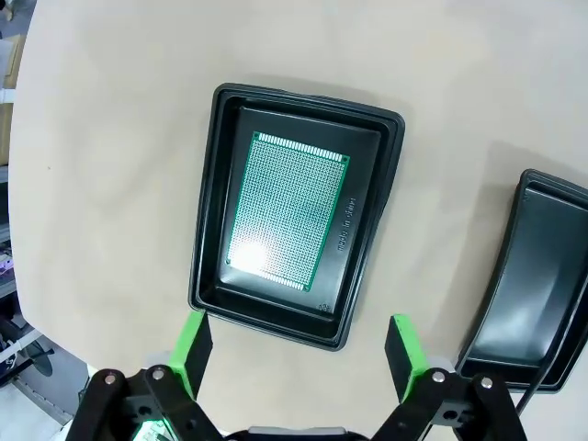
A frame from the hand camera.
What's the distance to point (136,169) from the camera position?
28.8 cm.
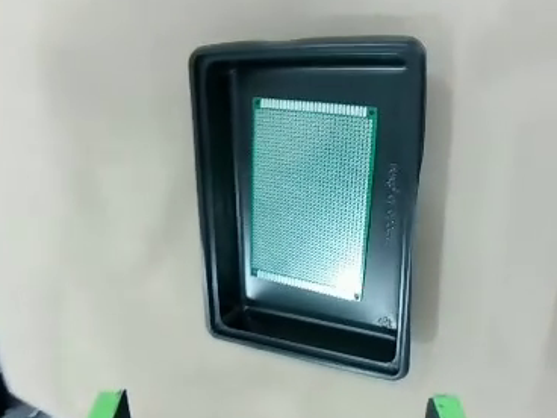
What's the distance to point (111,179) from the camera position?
41.1 cm.
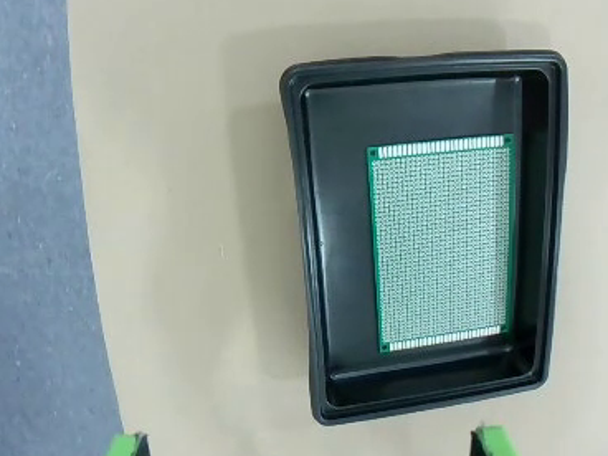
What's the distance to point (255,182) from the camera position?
29.9 cm.
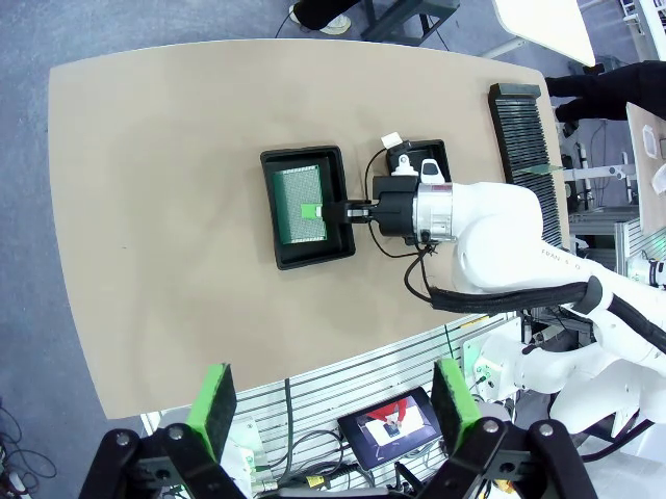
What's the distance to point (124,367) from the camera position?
52.2 cm.
